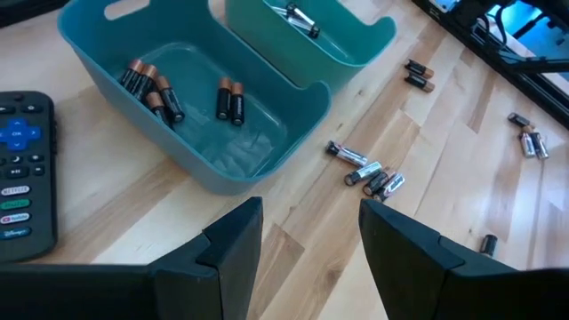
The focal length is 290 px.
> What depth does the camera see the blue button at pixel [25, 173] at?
Around 8.2 inches.
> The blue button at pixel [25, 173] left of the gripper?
Yep.
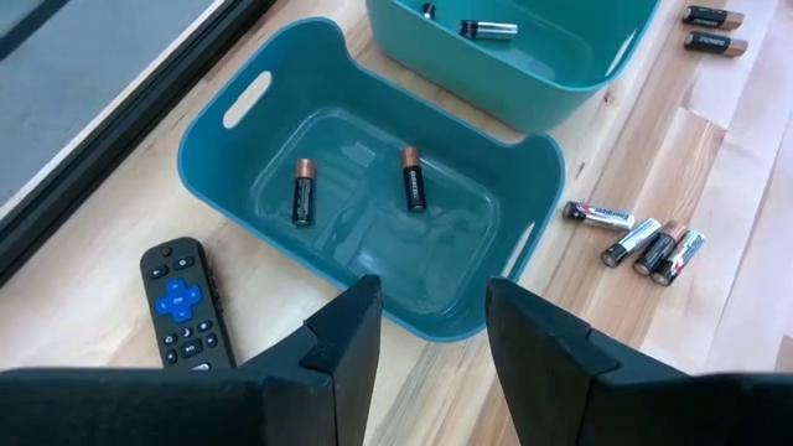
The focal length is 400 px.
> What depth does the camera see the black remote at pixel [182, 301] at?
Around 10.0 inches.
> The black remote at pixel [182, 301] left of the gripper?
Yep.
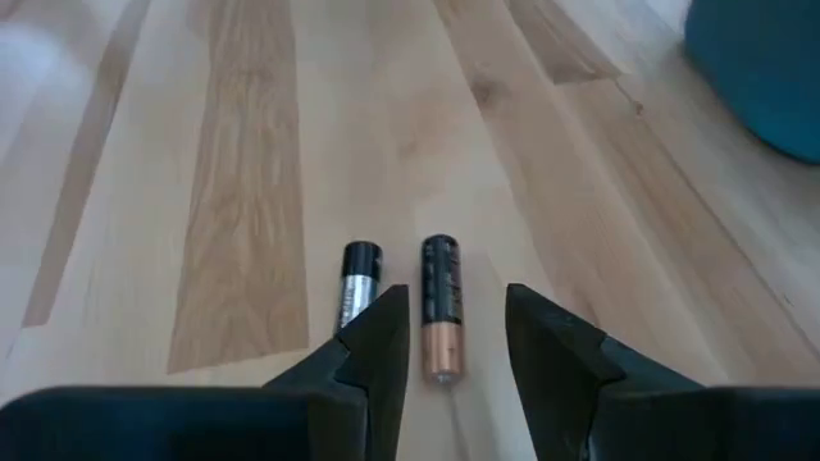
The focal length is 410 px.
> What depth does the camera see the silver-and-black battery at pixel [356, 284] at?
Around 5.4 inches.
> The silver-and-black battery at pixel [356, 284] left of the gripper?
Yep.
